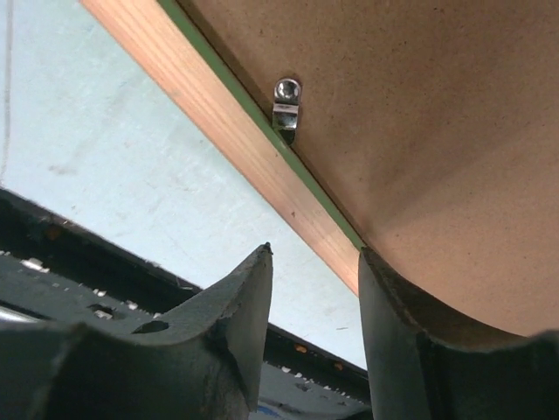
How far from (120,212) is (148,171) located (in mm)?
27

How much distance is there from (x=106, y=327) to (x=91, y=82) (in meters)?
0.151

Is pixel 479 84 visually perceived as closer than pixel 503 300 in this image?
Yes

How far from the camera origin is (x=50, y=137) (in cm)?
14.0

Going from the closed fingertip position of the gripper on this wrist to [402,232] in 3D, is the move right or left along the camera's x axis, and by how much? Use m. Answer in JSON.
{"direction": "right", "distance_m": 0.039}

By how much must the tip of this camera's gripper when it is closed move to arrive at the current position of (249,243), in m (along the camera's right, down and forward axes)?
(-0.028, -0.001, 0.029)

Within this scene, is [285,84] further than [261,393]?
No

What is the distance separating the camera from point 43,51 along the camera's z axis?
119 mm

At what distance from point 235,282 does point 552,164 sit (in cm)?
12.3

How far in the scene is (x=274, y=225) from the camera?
0.558 ft

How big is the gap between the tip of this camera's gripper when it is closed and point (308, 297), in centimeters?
6.8

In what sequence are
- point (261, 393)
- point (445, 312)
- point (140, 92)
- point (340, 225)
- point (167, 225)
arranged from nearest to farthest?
point (445, 312), point (140, 92), point (340, 225), point (167, 225), point (261, 393)

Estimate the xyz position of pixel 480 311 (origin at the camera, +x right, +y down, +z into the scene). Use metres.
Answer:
(0.114, 0.058, 0.202)

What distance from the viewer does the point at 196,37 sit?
0.103 m

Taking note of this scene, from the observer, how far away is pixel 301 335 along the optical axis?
9.38 inches

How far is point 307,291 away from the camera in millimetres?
205

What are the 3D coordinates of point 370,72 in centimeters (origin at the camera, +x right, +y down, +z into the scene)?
(2.7, -4.1, 10.9)

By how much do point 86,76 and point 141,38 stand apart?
0.032 metres

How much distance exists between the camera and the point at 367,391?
30.7 centimetres

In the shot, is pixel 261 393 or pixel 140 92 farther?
pixel 261 393

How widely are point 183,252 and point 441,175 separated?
120 millimetres

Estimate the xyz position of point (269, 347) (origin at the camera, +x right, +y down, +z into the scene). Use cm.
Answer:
(-0.6, 9.2, 25.3)

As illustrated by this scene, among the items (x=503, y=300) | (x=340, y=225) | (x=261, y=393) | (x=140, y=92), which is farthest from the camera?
(x=261, y=393)

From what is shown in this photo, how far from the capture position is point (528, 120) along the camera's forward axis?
0.390 ft

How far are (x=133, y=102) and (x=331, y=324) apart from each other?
16.5 cm

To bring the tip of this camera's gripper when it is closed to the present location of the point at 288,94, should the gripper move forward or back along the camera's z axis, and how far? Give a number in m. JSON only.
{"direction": "back", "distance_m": 0.034}

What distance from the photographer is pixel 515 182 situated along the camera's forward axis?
0.452 feet
